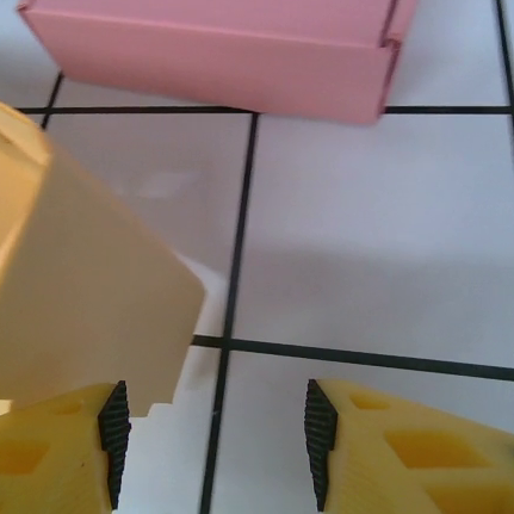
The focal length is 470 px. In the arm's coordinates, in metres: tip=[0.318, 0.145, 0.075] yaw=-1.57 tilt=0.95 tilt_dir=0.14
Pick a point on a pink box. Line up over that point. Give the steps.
Pink box: at (286, 28)
Spot straight below the gripper: (254, 432)
Gap right in the image ≈ 0.024 m
Gap up in the image ≈ 0.125 m
Image right, in the arm's axes = (cos(yaw), sin(yaw)) = (cos(-1.57), sin(-1.57)) = (0.001, -1.000)
Image up, in the arm's axes = (-sin(yaw), cos(yaw)) = (1.000, 0.001)
Move = gap right * image right + gap up * image up = 0.024 * (0.001, -1.000) + 0.125 * (1.000, 0.001) = (0.125, -0.024) m
Target = tip + move = (0.318, 0.145) + (0.125, -0.024) = (0.443, 0.121) m
Length of the move = sqrt(0.125^2 + (-0.024)^2) = 0.127 m
Lined up already (within 0.02 m)? 0.127 >= 0.02, so no
